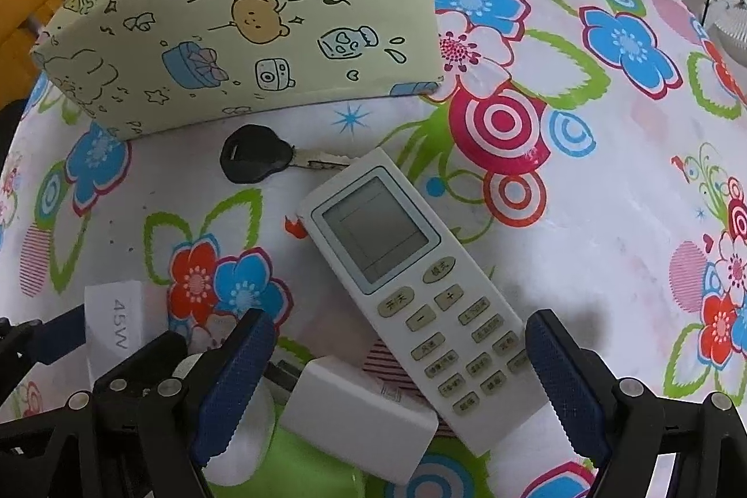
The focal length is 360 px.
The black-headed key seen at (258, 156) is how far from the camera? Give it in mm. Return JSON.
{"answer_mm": 160}
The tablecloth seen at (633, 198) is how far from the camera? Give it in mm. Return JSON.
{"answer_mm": 149}
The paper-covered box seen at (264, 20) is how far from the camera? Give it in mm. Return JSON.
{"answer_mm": 110}
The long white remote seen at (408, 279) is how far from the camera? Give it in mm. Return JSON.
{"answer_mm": 125}
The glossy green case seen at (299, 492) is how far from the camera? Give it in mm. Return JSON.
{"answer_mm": 107}
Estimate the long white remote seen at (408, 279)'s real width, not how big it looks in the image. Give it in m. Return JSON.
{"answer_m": 0.043}
